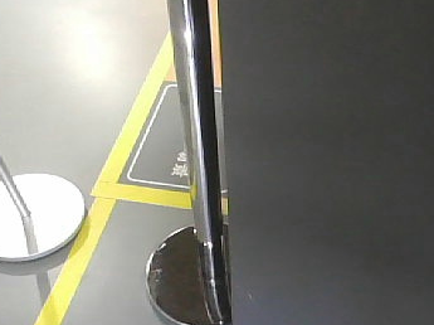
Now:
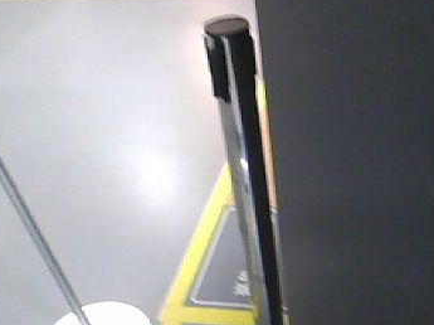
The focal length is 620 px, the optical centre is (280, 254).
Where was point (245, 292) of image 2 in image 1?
[183, 173]
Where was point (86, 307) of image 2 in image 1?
[16, 178]
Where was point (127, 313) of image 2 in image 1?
[59, 186]
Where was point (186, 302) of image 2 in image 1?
[121, 180]
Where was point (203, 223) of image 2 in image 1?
[141, 99]
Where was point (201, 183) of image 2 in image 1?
[141, 55]
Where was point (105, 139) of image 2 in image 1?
out of view
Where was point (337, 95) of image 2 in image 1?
out of view
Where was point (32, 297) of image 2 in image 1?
out of view
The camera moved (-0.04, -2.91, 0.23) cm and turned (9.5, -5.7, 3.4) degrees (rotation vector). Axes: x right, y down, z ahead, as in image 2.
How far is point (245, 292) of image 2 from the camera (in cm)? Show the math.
Same point in image 1: (183, 173)
Lens distortion: small
Without the rotation = (183, 173) rotated by (-9.5, 5.7, -3.4) degrees = (244, 281)
Shift in y = 281 - 292 = -11 px
Pixels from centre = 281 - 254 = 27 px
Depth = (focal length * move down - pixels from centre * move ahead) / shift = (620 * (-2.91) - 27 * 0.23) / (-11) = (-1804.2 - 6.21) / (-11) = -1810.41 / (-11) = 164.6 cm
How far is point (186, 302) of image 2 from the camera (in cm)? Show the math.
Same point in image 1: (121, 180)
Lens distortion: small
Without the rotation = (121, 180) rotated by (-9.5, 5.7, -3.4) degrees = (185, 291)
Shift in y = 291 - 302 = -11 px
Pixels from centre = 291 - 254 = 37 px
Depth = (focal length * move down - pixels from centre * move ahead) / shift = (620 * (-2.91) - 37 * 0.23) / (-11) = (-1804.2 - 8.51) / (-11) = -1812.71 / (-11) = 164.8 cm
